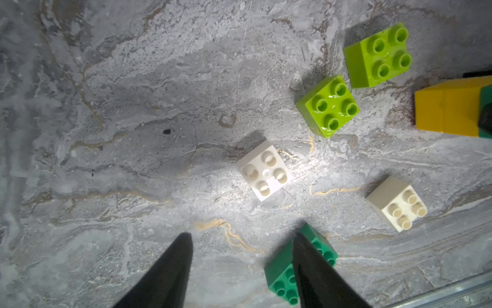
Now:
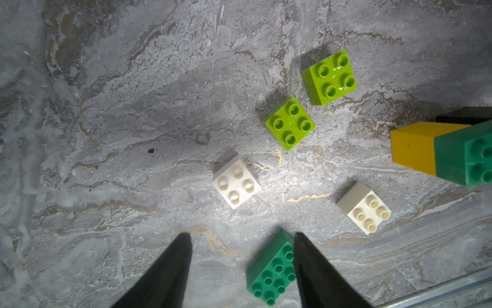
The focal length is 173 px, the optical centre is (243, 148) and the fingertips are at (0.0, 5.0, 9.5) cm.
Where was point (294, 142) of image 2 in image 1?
[336, 127]
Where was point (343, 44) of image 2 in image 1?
[393, 20]
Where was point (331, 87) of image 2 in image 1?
[383, 66]
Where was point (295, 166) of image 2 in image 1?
[326, 156]
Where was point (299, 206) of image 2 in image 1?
[327, 200]
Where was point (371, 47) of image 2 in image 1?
[422, 25]
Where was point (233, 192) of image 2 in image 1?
[262, 182]
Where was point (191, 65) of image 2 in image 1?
[220, 31]
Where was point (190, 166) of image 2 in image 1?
[210, 151]
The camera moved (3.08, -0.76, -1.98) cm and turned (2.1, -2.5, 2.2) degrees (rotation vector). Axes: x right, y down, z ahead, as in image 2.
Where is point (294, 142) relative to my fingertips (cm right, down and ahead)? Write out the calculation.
Match in image 1: (336, 127)
Lens distortion: small
With the camera's turn undone = (336, 127) rotated by (-2.1, 2.5, -2.2) degrees = (345, 129)
Parallax in x = 345 - 294 = 51 px
Pixels from centre = 345 - 243 = 102 px
Depth = (focal length * move right - pixels from centre * move ahead) / parallax = (173 * 3.08 - 102 * (-1.98)) / 51 = (532.84 - (-201.96)) / 51 = 734.8 / 51 = 14.4 cm
Right of the camera = (x - centre x) * depth / focal length = (294 - 243) * 14.4 / 173 = 4.2 cm
Down from the camera = (y - centre y) * depth / focal length = (142 - 148) * 14.4 / 173 = -0.5 cm
Offset = (right, down, depth) - fingertips = (4.2, -0.5, 14.4) - (0.0, 5.0, 9.5) = (4.2, -5.5, 4.9) cm
Between the fingers? no
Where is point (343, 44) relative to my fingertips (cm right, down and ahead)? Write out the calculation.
Match in image 1: (393, 20)
Lens distortion: small
With the camera's turn undone = (393, 20) rotated by (-2.1, 2.5, -2.2) degrees = (397, 19)
Parallax in x = 397 - 343 = 54 px
Pixels from centre = 397 - 243 = 154 px
Depth = (focal length * move right - pixels from centre * move ahead) / parallax = (173 * 3.08 - 154 * (-1.98)) / 54 = (532.84 - (-304.92)) / 54 = 837.76 / 54 = 15.5 cm
Right of the camera ~ 9.0 cm
Down from the camera ~ -8.7 cm
Offset = (right, down, depth) - fingertips = (9.0, -8.7, 15.5) - (0.0, 5.0, 9.5) = (9.0, -13.7, 6.0) cm
Between the fingers? no
